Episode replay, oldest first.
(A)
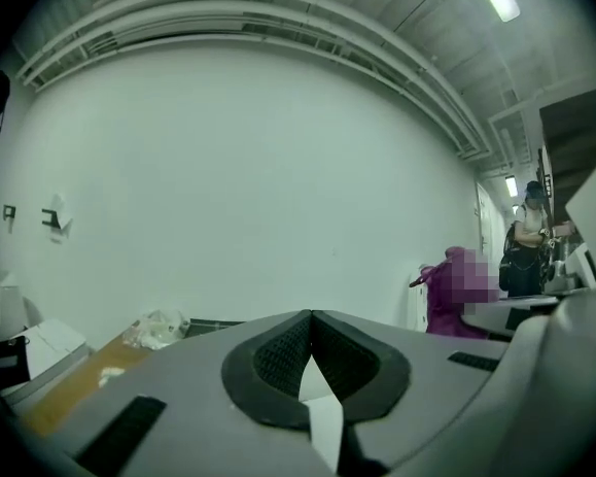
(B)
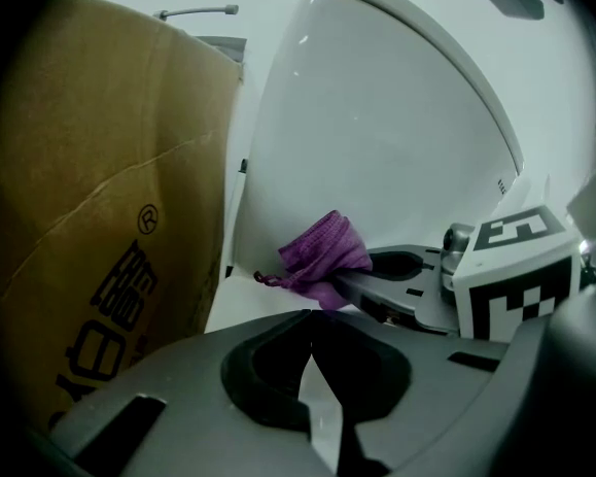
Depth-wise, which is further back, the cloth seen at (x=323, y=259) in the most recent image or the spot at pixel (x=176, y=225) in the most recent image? spot at pixel (x=176, y=225) in the most recent image
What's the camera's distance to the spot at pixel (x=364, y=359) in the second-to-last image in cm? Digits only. 6
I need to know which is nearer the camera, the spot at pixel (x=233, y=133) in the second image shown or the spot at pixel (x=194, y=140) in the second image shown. spot at pixel (x=194, y=140) in the second image shown
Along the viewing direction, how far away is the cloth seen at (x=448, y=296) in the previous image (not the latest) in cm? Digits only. 11
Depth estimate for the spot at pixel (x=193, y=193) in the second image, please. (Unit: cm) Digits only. 23
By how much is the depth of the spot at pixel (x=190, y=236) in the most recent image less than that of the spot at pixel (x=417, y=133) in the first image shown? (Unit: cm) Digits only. 88
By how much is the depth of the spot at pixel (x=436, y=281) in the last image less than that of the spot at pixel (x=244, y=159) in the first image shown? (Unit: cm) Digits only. 63
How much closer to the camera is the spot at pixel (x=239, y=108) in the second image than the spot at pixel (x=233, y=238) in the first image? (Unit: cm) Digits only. 45
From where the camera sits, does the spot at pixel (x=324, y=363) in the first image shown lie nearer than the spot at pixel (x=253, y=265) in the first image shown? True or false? true
